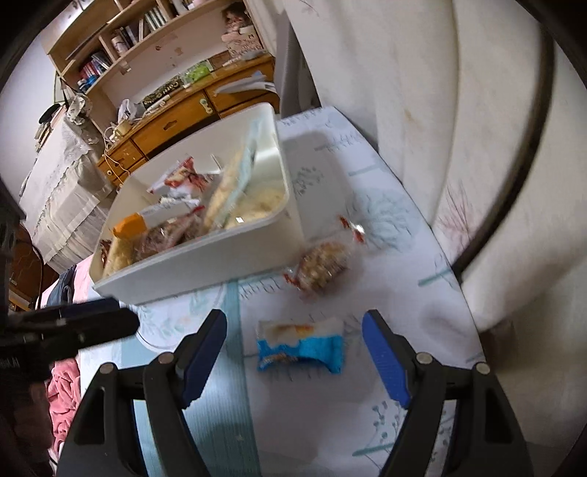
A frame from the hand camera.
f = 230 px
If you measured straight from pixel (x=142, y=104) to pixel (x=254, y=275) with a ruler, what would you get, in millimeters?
About 1518 millimeters apart.
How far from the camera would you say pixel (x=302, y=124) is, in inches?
About 15.1 inches.
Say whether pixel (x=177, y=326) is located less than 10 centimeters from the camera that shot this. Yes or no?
No.
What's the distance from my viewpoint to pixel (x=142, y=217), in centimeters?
23.0 centimeters or so.
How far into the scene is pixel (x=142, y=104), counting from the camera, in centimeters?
Somewhere near 94.7 centimeters.
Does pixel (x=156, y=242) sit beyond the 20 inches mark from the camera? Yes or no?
No.
